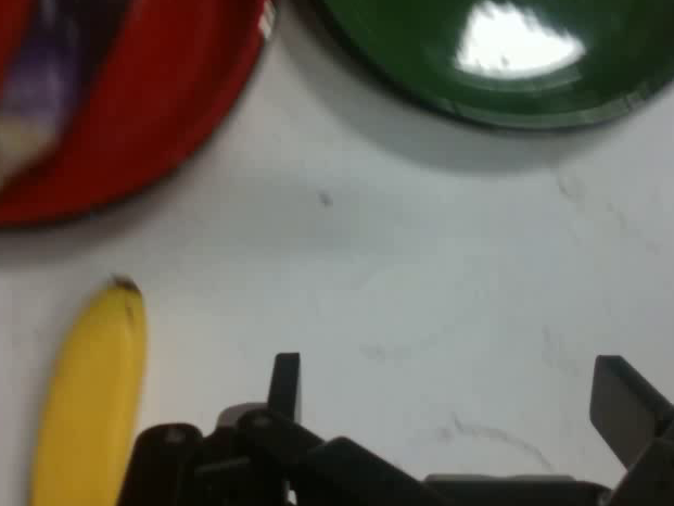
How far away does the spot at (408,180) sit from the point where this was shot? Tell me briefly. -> The spot at (408,180) is at a depth of 325 mm.
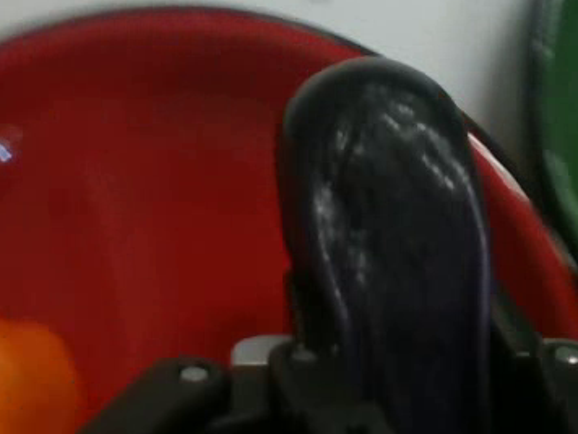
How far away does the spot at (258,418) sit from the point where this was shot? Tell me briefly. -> The spot at (258,418) is at a depth of 137 mm.
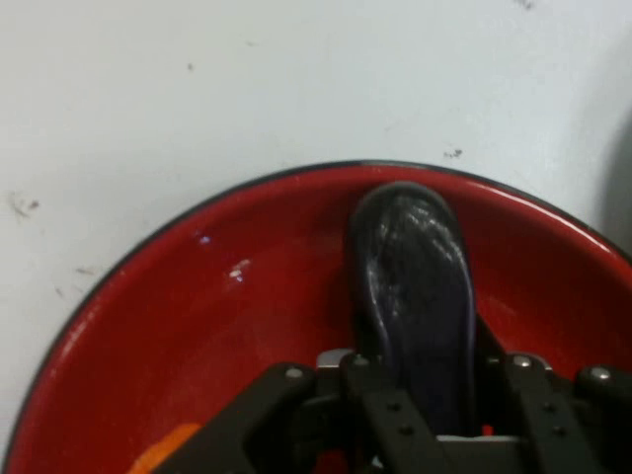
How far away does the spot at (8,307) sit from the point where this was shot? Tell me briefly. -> The spot at (8,307) is at a depth of 261 mm.
